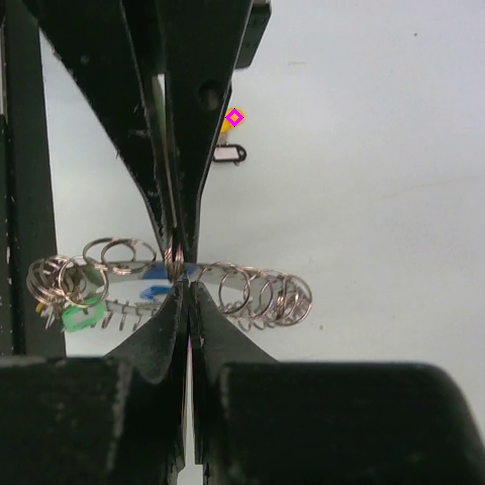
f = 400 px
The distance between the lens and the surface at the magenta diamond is 0.458 m.
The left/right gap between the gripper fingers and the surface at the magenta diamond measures 0.050 m right.
